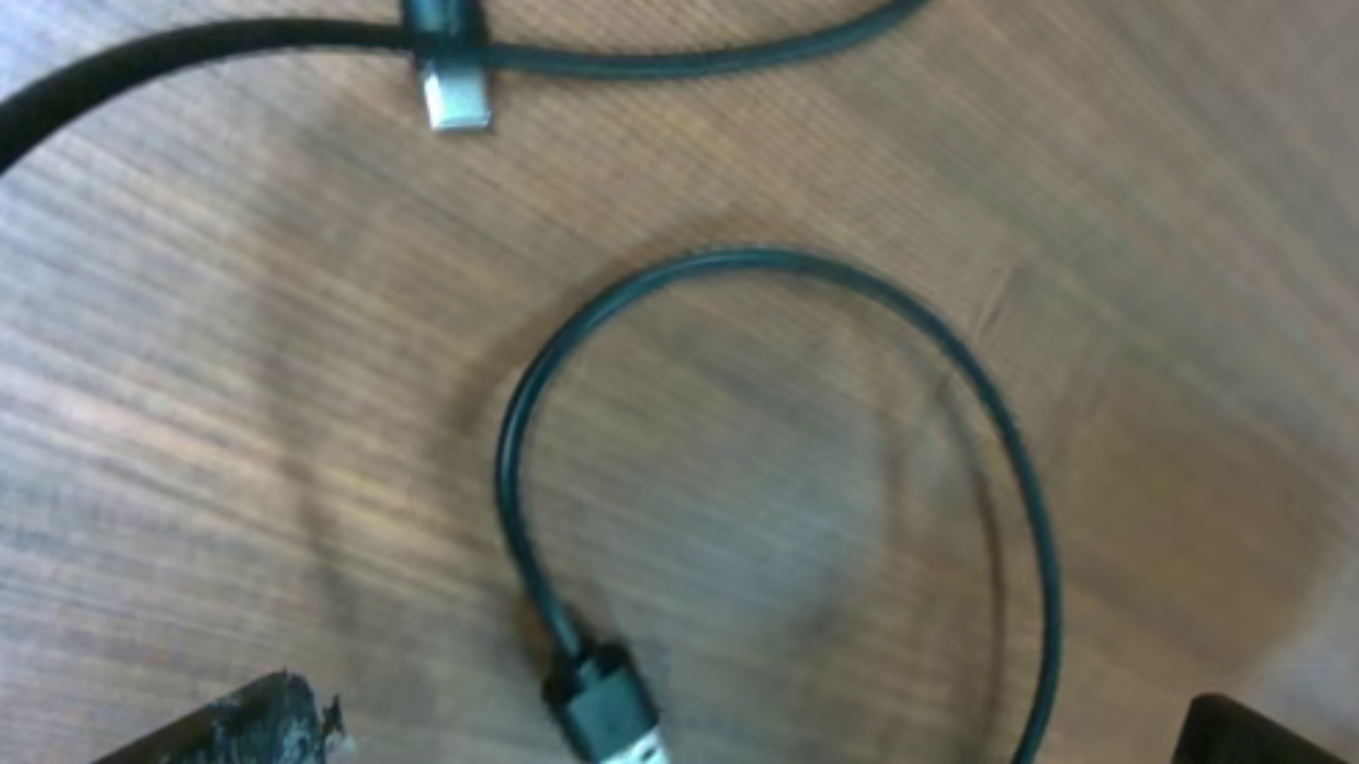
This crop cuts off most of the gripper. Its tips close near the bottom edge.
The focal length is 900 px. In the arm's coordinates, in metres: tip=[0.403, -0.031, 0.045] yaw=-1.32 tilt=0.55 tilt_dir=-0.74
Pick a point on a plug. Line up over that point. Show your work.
Plug: pixel (596, 690)
Spot straight below the gripper: (590, 564)
Error right in the image ≈ -0.001 m
Error up in the image ≈ -0.017 m
Image right, in the arm's axes = (cos(yaw), sin(yaw)) = (cos(-1.32), sin(-1.32)) = (0.248, -0.969)
Image up, in the arm's axes = (-sin(yaw), cos(yaw)) = (0.969, 0.248)
Move = error right × image right + error up × image up = -0.001 × (0.248, -0.969) + (-0.017) × (0.969, 0.248) = (-0.017, -0.003) m
Goal = tip + move = (0.403, -0.031) + (-0.017, -0.003) = (0.386, -0.034) m
Length of the move = √((-0.017)² + (-0.003)²) = 0.017 m
Lined up before the move (within 0.02 m)? 0.017 < 0.02, so yes
